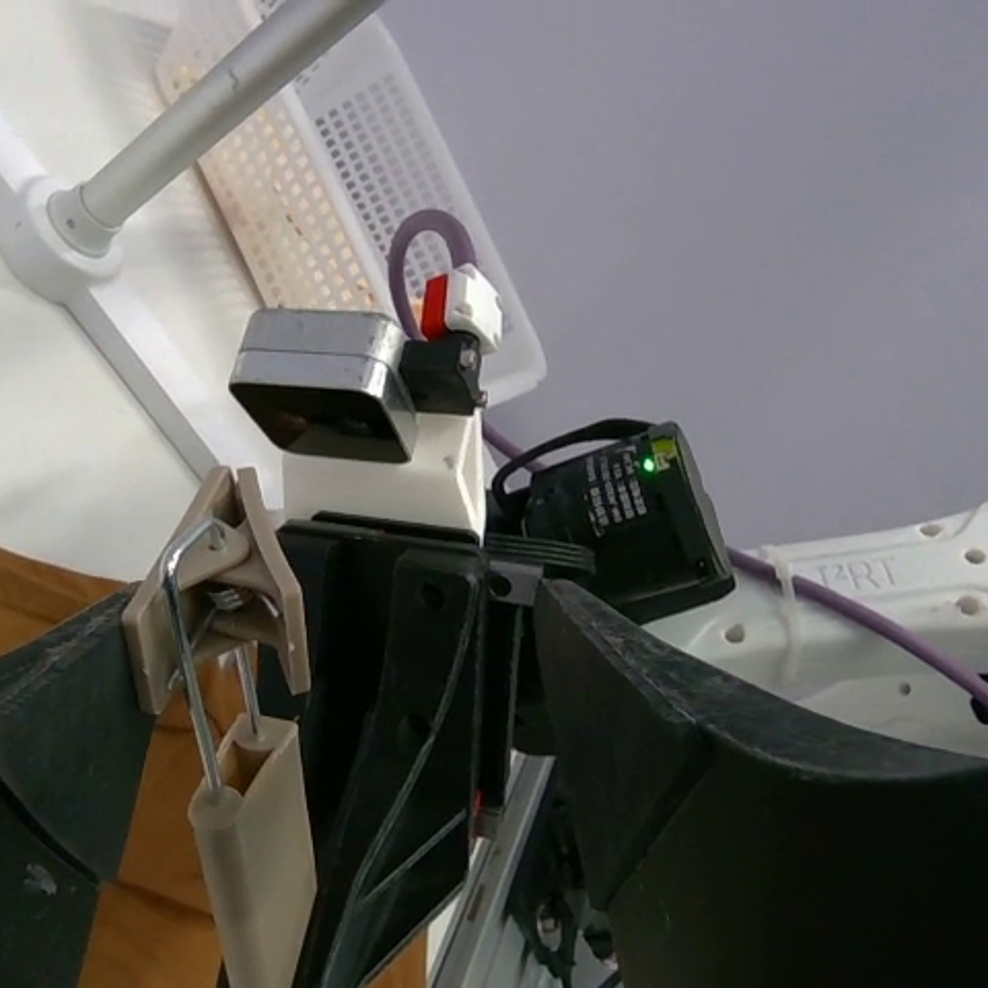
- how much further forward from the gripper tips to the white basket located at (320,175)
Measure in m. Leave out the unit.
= 0.374
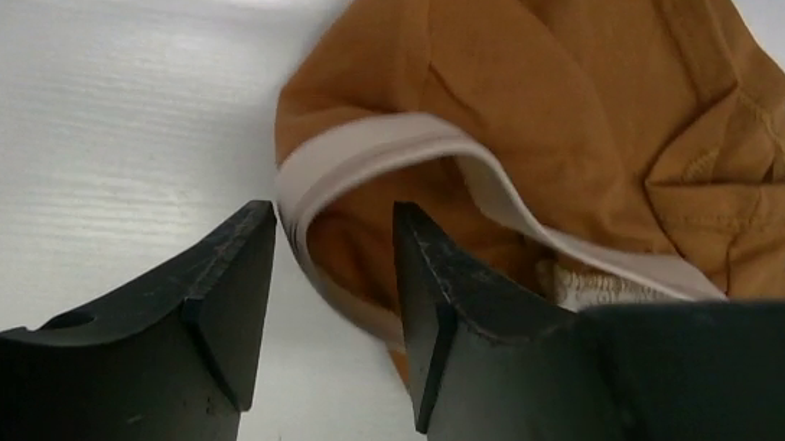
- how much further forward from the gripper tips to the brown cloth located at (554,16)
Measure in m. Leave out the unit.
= 0.067
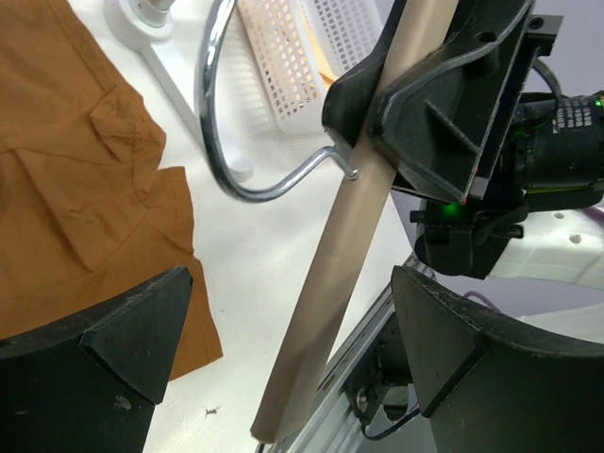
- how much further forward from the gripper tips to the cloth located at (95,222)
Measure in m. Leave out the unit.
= 0.107
